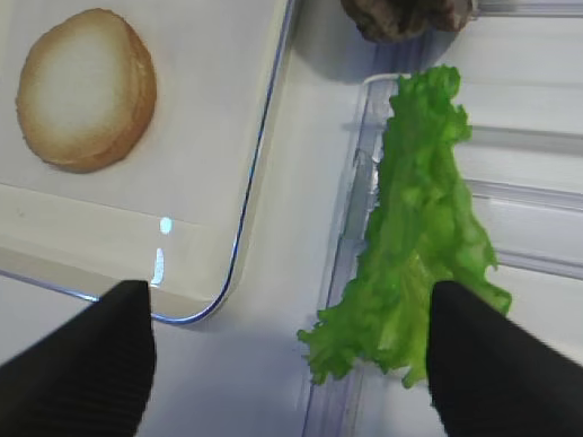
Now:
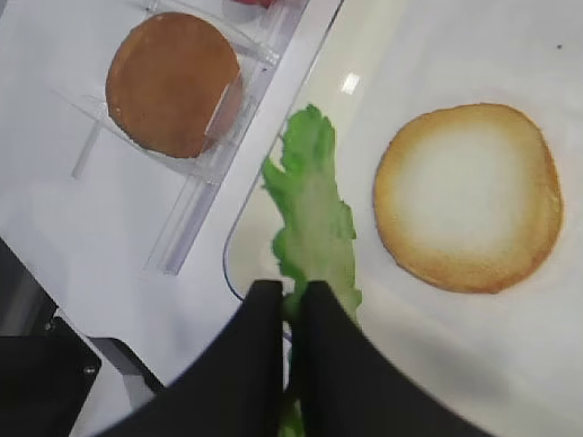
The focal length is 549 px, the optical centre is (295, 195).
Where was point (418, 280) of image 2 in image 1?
[73, 174]
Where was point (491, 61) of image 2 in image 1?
out of view
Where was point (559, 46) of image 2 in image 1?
out of view
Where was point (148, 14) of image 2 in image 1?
out of view
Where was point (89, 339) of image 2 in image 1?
out of view
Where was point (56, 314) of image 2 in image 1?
out of view
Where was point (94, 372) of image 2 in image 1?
out of view
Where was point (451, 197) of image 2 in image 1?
[72, 90]
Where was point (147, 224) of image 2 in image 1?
out of view
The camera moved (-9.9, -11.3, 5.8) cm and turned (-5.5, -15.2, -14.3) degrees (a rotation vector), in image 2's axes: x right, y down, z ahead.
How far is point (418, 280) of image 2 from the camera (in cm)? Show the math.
Match in image 1: (73, 174)
Lens distortion: small
With the camera's turn undone = (73, 174) rotated by (5.5, 15.2, 14.3) degrees = (244, 90)
Disparity in y = 90 - 280 = -190 px
Pixels from centre = 90 - 195 = -105 px
Depth = (focal length · move down - pixels from centre · move ahead) / disparity = (549 · (-11.3) - (-105) · 5.8) / (-190) = (-6203.7 - (-609)) / (-190) = -5594.7 / (-190) = 29.4 cm
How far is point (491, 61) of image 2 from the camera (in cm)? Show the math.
Match in image 1: out of view, so can't triangulate
Depth by eye ≈ 30.0 cm
